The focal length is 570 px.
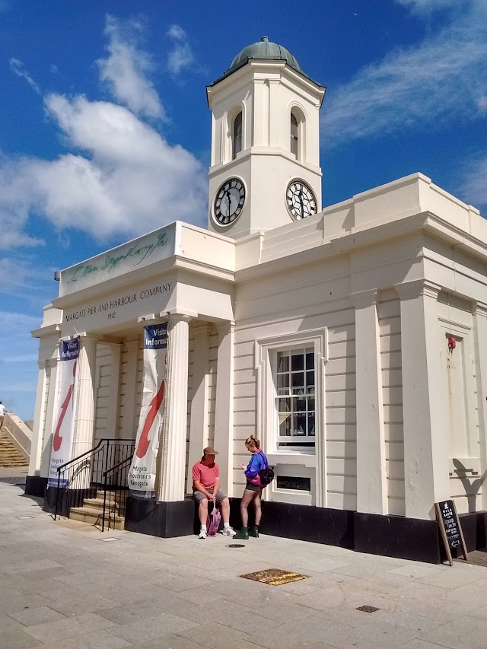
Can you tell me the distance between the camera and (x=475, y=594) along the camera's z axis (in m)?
5.83

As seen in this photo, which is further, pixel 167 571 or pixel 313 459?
pixel 313 459

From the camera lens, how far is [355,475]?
331 inches

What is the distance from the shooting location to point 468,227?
952 centimetres

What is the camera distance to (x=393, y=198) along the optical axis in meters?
8.65

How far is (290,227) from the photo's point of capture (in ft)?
34.7

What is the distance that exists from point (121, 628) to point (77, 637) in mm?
371

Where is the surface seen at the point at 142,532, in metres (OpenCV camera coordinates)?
(-1.69, 3.49, 9.52)

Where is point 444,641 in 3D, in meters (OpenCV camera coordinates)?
(1.59, 2.50, 4.48)

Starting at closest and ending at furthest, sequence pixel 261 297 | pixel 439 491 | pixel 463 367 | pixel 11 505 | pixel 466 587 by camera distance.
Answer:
pixel 466 587
pixel 439 491
pixel 463 367
pixel 261 297
pixel 11 505

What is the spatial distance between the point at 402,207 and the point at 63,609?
269 inches

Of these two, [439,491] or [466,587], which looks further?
[439,491]

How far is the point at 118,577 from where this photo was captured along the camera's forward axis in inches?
255

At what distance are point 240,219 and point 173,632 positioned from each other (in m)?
9.91

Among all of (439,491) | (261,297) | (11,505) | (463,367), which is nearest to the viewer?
(439,491)

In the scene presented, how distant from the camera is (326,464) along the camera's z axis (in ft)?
29.0

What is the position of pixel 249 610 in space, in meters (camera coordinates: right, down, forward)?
(0.05, 2.62, 5.19)

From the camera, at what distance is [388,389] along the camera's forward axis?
26.9 ft

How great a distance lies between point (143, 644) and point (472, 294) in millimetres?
7157

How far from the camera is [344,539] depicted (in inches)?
328

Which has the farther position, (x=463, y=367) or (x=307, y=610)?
(x=463, y=367)

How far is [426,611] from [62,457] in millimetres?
8807

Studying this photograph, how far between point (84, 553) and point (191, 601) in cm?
301
